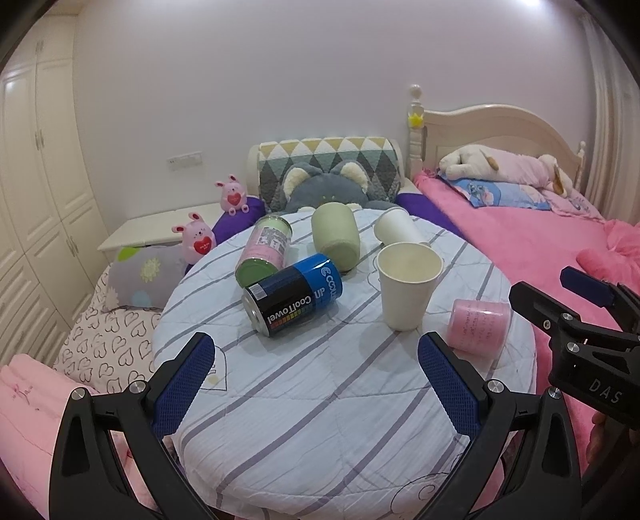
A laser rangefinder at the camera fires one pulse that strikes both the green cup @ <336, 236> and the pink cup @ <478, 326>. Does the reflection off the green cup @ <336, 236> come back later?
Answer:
yes
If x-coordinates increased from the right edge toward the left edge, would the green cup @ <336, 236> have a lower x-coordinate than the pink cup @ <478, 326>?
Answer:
no
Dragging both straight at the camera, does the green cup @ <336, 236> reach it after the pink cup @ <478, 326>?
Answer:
yes
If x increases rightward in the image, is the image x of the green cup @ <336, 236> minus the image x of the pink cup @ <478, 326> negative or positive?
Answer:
negative
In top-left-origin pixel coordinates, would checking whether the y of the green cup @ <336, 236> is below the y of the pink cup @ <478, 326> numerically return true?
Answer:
yes
